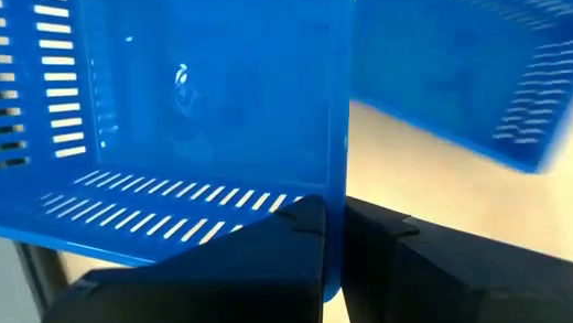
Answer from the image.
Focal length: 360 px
> Is the spot at pixel [495, 169] nearer to the point the photo was taken from than the spot at pixel [217, 132]?
no
> Of the spot at pixel [89, 234] and the spot at pixel [307, 124], is the latter farther from the camera?
yes
> depth from camera for the spot at pixel [366, 61]
Roughly is fine. Say it as you would aloud.
twenty-nine centimetres
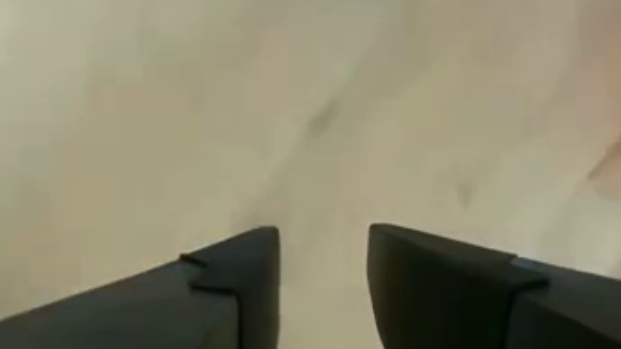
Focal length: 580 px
> Is the spot at pixel [13, 65] nearer to the point the photo was taken from than the spot at pixel [449, 123]?
yes
> Of the spot at pixel [342, 166] and the spot at pixel [108, 54], is the latter farther from the camera?
no
> depth from camera for the spot at pixel [499, 339]
Roughly is fine. Say it as you would aloud.
seven centimetres
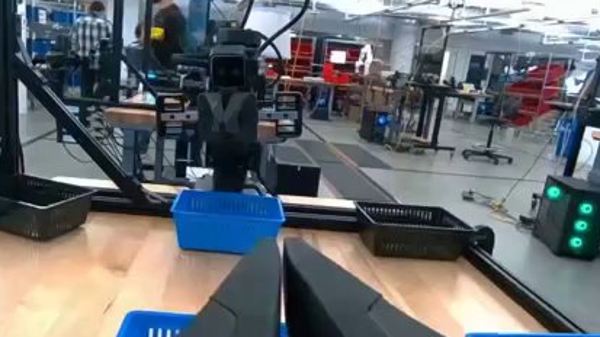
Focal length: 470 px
> Is the spot at pixel [555, 314] nearer to the point the photo was taken from than the spot at pixel [320, 336]?
no
> Of the spot at pixel [53, 283] and the spot at pixel [510, 21], is the latter farther from the camera?
yes
> depth from camera for the spot at pixel [379, 191]
Roughly is fine. Say it as you would aloud.
four hundred forty-four centimetres
